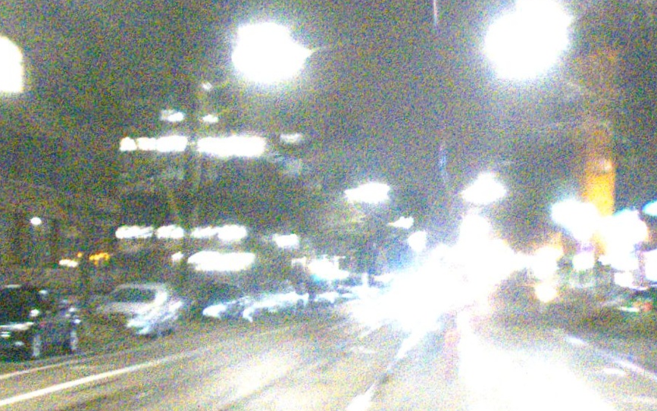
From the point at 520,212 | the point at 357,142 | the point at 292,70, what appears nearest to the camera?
the point at 292,70

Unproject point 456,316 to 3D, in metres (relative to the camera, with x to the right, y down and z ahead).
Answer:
(8.17, 6.79, 77.97)

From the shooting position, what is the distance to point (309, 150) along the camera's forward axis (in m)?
57.4

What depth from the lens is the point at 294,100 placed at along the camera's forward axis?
53.1 metres

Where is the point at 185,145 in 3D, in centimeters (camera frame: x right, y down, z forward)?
(-483, -195, 4296)

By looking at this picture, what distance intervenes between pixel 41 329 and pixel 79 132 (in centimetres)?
860

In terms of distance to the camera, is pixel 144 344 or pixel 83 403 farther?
pixel 144 344

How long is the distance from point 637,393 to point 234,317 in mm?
30167

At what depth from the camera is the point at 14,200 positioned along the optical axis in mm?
63514

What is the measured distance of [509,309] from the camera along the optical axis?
64681mm

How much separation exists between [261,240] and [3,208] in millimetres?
14457

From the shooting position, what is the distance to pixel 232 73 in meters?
39.2

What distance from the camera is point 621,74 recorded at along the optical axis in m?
38.5

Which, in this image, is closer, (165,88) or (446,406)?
(446,406)

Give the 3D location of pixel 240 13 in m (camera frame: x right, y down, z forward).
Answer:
(-2.95, -6.23, 42.88)

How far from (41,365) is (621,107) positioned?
20.7 metres

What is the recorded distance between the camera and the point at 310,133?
55.9 metres

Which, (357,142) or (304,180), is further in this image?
(304,180)

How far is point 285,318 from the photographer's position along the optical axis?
6131cm

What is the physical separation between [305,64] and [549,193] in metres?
24.7

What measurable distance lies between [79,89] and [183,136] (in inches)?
434

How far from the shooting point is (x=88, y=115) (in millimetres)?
31624

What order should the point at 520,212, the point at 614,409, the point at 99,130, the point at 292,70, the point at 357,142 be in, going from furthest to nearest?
the point at 520,212 > the point at 357,142 > the point at 292,70 > the point at 99,130 > the point at 614,409
